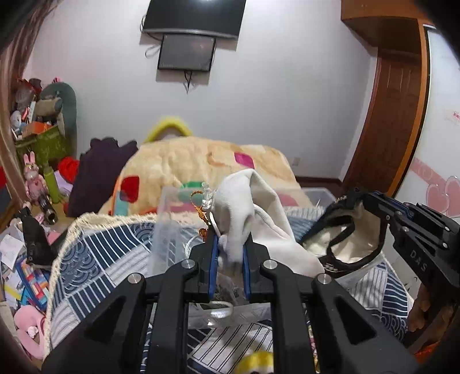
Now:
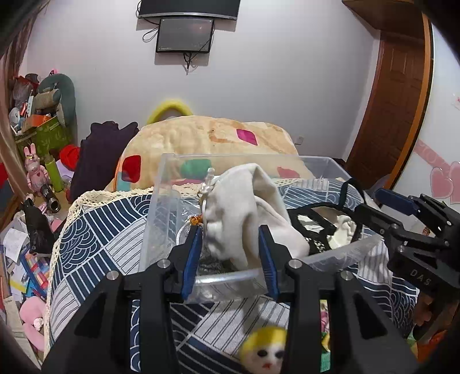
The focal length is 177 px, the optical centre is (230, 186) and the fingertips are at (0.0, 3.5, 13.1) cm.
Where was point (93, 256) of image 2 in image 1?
[94, 279]
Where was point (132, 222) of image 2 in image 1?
[132, 248]
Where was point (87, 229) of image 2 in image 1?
[87, 252]
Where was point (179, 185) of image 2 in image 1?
[177, 214]
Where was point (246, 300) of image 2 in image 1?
[240, 327]
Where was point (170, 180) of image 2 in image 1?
[169, 205]
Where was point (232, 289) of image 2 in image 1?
[228, 318]
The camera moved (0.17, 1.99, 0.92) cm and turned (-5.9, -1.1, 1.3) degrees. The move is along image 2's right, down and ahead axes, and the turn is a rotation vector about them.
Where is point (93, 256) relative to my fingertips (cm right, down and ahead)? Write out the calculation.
Match in image 1: (94, 279)
Lens distortion: too large to triangulate
Depth by eye ~ 15.5 cm
Right of the camera ~ -16.7 cm
Down from the camera ~ 8.5 cm
Offset = (right, down, depth) - fingertips = (-16.7, 8.5, 15.5) - (0.0, 3.5, 13.1) = (-16.7, 5.0, 2.4) cm
Would closing now pinch that exact spot? no
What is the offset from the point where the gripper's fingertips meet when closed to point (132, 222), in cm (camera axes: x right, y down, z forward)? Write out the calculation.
Match in image 1: (132, 248)
Lens distortion: too large to triangulate
Depth by eye ~ 20.8 cm
Right of the camera ~ -13.1 cm
Down from the camera ~ 4.8 cm
Offset = (right, down, depth) - fingertips = (-13.1, 4.8, 20.8) - (0.0, 3.5, 13.1) = (-13.1, 1.3, 7.7) cm
Would closing now pinch that exact spot? no
